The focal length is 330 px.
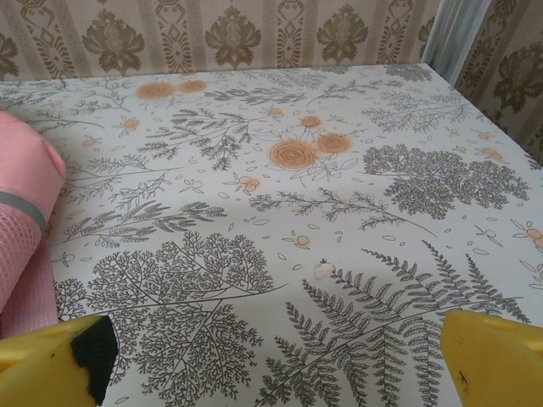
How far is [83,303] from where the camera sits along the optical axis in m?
0.186

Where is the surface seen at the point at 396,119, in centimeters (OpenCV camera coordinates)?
(12.3, -8.5, 33.2)

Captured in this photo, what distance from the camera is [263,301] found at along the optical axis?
0.189 m

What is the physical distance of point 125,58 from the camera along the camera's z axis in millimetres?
400

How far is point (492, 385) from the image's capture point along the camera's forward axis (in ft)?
0.243

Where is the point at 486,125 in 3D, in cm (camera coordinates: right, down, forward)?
(21.3, -7.7, 32.8)

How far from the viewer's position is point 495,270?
0.208 metres

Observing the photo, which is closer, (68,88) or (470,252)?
(470,252)

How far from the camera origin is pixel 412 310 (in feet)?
0.615

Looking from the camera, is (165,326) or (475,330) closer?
(475,330)

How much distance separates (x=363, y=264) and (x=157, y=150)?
0.194 metres

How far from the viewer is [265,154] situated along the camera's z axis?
0.934 feet

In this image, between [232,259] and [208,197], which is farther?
[208,197]

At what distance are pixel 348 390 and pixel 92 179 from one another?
0.758ft

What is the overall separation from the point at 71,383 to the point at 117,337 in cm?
10.7

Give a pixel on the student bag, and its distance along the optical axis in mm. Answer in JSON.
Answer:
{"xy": [25, 178], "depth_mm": 196}

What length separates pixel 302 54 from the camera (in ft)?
1.424

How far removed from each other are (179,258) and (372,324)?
0.397 feet
